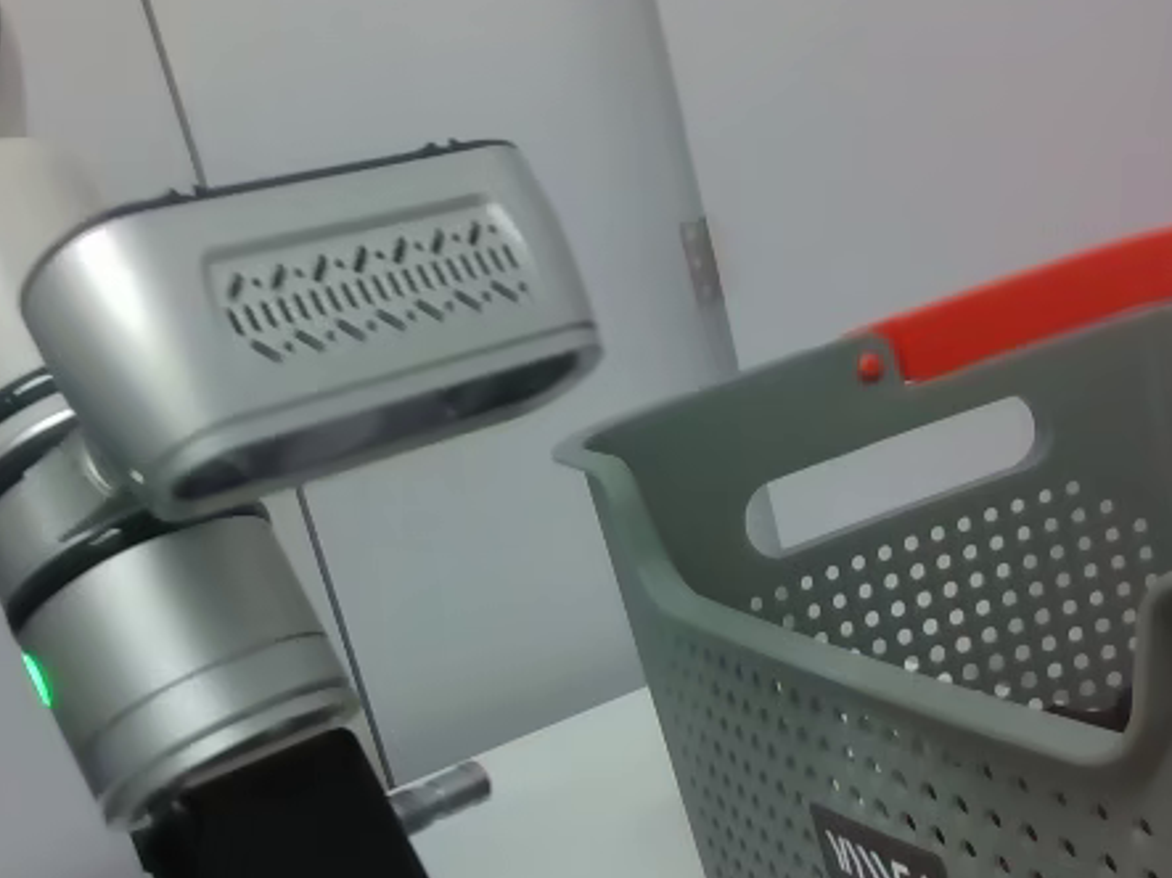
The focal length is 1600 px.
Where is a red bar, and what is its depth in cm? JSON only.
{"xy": [1048, 313], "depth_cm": 55.3}
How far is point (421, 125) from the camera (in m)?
0.834
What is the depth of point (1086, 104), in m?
0.591
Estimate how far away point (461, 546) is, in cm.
89.1
